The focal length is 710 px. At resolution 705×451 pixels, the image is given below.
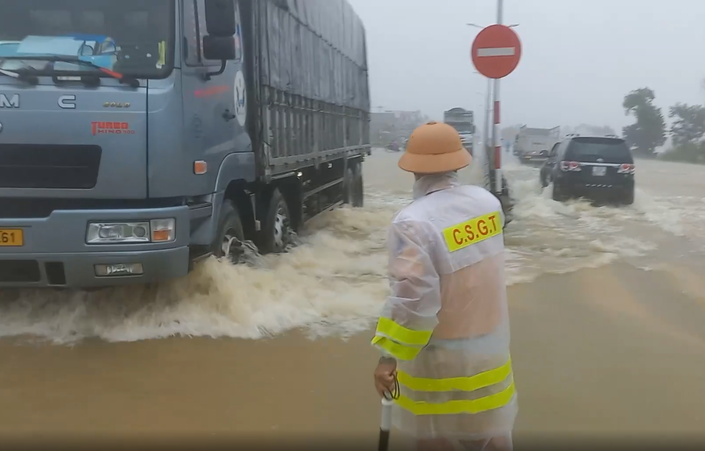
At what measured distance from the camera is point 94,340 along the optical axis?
5281mm

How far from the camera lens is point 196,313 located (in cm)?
563

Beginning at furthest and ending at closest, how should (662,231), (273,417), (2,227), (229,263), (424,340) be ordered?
1. (662,231)
2. (229,263)
3. (2,227)
4. (273,417)
5. (424,340)

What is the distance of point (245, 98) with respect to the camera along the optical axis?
6402mm

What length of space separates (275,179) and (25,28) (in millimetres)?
2926

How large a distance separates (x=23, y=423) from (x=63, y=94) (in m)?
2.12

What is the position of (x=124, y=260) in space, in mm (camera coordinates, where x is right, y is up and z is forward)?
(-1545, -238, 4801)

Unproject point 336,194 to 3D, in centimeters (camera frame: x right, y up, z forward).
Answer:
(-27, 54, 1215)

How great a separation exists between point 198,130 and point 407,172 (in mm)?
2913

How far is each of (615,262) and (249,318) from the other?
17.0 ft

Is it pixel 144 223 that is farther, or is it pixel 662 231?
pixel 662 231

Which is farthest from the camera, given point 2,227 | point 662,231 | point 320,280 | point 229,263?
point 662,231

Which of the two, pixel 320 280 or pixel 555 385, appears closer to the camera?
pixel 555 385

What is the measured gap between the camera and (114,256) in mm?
4777

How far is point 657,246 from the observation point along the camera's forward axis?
1020 cm

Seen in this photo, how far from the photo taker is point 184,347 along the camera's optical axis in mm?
5188

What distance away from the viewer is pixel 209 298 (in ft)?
18.9

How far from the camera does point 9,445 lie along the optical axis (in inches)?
145

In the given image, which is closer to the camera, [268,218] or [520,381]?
[520,381]

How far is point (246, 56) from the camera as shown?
21.1ft

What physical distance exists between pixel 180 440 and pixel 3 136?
244 cm

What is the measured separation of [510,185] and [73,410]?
15719 millimetres

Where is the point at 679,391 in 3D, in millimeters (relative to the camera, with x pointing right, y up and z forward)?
(2062, -1048, 4477)
